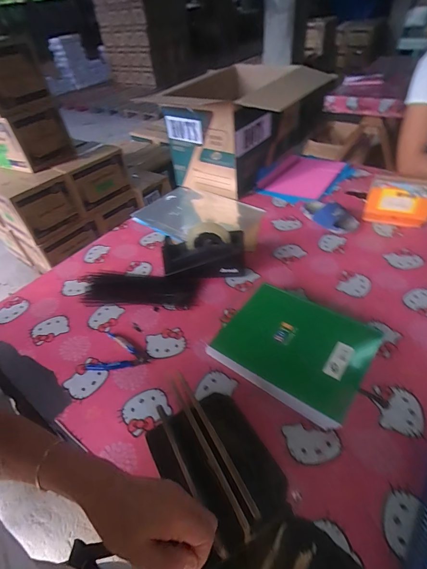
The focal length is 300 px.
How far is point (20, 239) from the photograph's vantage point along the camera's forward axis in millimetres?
2002

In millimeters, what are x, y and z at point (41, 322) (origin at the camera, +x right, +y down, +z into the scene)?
(-408, 91, 718)

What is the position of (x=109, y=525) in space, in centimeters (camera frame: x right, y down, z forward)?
(-9.5, 22.1, 27.8)

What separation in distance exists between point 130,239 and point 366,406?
75.6 cm

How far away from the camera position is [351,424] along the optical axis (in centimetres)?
48.8

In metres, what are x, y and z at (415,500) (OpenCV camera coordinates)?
(0.276, 0.295, 0.414)

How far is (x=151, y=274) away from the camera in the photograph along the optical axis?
814 mm

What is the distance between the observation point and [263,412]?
0.51 m

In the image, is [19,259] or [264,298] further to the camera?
[19,259]

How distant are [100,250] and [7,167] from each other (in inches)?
62.04

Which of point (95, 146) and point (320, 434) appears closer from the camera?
point (320, 434)

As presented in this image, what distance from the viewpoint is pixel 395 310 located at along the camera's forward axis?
65.8cm

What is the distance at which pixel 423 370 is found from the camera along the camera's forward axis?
55.2 cm

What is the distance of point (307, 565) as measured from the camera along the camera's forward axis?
37.8 centimetres

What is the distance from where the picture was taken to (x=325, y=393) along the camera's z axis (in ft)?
1.66

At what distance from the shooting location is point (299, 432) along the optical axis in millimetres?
487

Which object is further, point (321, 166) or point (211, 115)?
point (321, 166)

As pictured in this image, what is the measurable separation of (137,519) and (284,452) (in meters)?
0.27

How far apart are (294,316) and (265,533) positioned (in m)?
0.34

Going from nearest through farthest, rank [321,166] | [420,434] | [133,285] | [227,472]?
[227,472]
[420,434]
[133,285]
[321,166]

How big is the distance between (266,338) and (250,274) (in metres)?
0.24

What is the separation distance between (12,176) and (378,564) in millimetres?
2328

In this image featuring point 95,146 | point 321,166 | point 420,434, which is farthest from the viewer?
point 95,146
